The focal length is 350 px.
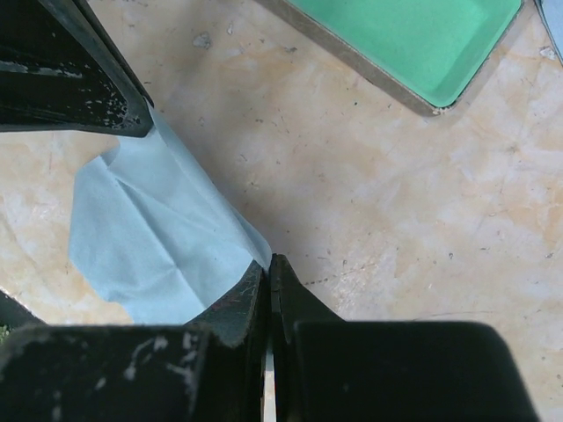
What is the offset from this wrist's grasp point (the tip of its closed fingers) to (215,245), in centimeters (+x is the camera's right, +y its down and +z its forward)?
(-2.9, -0.4, 2.3)

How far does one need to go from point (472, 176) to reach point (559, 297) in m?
0.08

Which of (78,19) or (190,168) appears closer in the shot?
(78,19)

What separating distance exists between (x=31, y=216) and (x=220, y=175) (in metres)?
0.10

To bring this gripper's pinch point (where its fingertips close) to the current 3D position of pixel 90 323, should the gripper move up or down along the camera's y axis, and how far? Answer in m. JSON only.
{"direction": "down", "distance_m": 0.037}

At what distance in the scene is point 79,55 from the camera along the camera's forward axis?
0.345 feet

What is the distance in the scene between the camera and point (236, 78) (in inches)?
6.67

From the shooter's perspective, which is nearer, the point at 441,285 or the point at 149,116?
the point at 149,116

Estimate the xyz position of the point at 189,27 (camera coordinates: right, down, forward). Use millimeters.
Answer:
(-45, -92, 168)

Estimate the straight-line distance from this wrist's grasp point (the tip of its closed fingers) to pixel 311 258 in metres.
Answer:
0.03

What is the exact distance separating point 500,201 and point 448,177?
0.097ft

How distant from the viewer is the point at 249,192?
0.566ft

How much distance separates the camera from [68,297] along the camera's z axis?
0.18 metres

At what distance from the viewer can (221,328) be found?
0.07 meters

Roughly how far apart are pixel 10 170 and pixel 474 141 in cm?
23.4

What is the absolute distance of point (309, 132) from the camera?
17.1cm

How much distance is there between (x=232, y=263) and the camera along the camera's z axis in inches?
6.79

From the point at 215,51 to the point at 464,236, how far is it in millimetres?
155

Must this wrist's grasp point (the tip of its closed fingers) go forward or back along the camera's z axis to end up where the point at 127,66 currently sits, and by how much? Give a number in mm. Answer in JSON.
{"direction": "back", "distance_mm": 26}

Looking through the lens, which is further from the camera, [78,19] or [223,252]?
[223,252]

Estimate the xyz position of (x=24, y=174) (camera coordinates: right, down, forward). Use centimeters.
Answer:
(-13.0, -2.0, 17.3)

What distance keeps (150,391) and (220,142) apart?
152 millimetres

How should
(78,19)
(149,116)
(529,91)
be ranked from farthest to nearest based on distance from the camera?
(529,91)
(149,116)
(78,19)

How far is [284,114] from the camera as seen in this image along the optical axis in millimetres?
170

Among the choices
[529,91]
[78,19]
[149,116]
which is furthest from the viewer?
[529,91]

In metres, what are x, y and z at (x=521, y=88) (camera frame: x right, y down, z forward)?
(0.119, -0.062, 0.169)

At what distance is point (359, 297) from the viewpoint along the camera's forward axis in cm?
17.5
